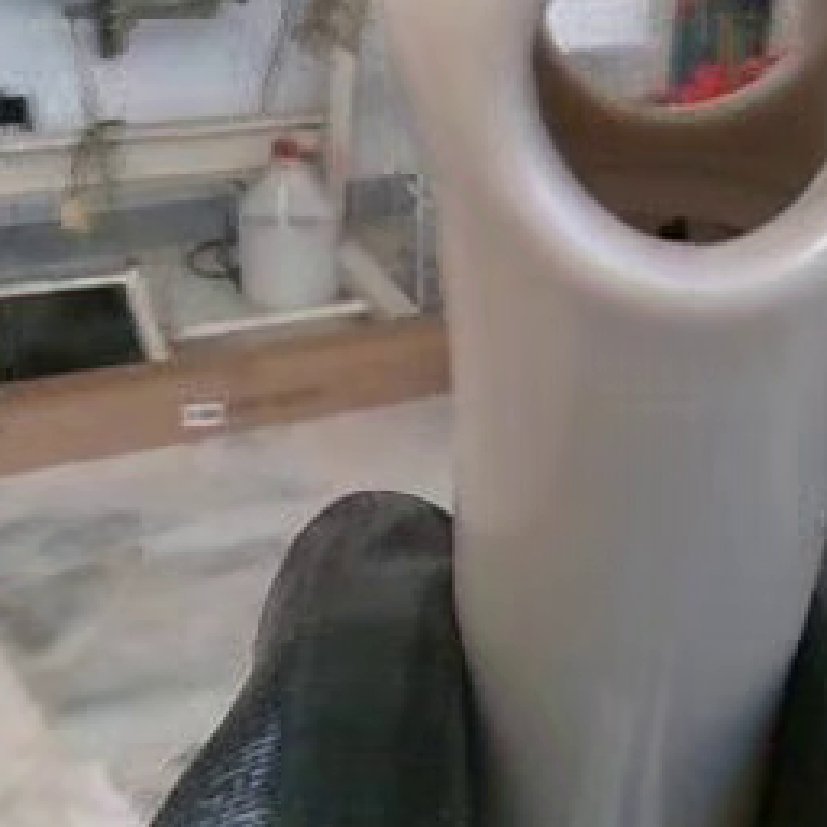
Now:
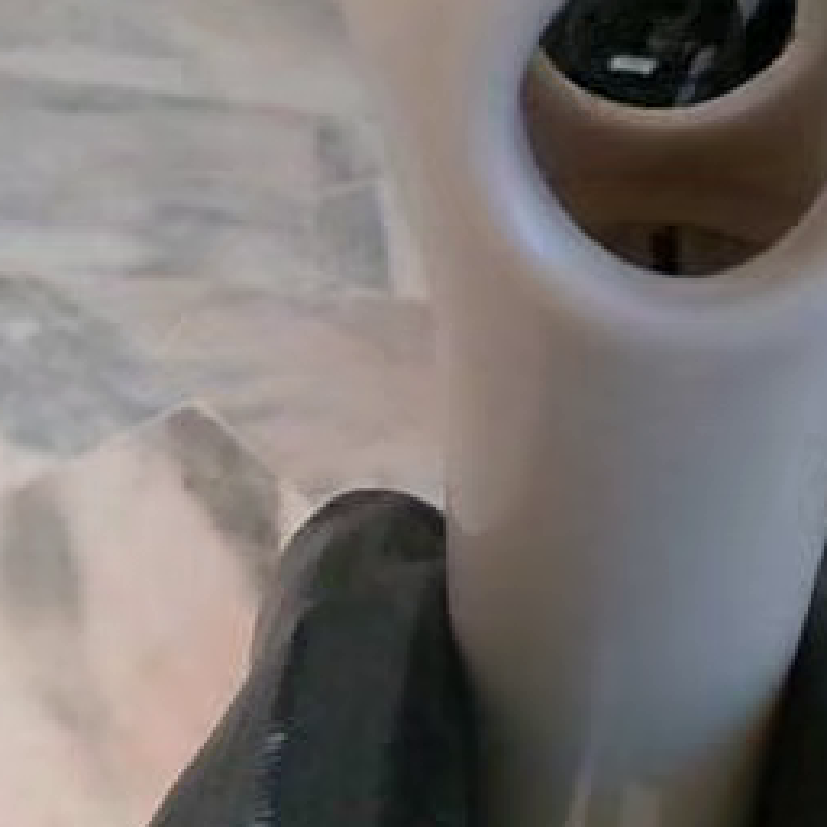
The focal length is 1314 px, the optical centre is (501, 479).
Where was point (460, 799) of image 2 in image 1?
on the gripper
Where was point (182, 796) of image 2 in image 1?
on the gripper
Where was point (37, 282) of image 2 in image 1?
hidden
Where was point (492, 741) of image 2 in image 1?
on the gripper
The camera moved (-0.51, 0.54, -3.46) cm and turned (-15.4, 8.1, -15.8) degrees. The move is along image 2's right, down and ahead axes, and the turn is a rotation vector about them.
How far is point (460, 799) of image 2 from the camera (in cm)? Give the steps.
In image 1: it moves with the camera, so can't triangulate
Depth by eye ≈ 7.4 cm
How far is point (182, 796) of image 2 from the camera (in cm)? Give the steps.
In image 1: it moves with the camera, so can't triangulate
Depth by eye ≈ 7.5 cm
